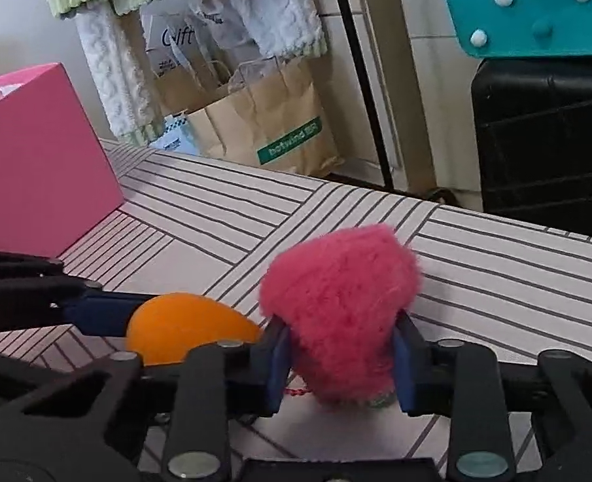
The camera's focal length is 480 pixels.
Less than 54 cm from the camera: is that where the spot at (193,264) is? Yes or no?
yes

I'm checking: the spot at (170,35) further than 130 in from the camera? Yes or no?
no

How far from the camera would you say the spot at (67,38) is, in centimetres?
137 cm

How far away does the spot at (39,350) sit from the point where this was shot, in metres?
0.23 m

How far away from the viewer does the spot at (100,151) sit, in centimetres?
32 cm

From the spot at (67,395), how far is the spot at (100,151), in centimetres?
27 cm

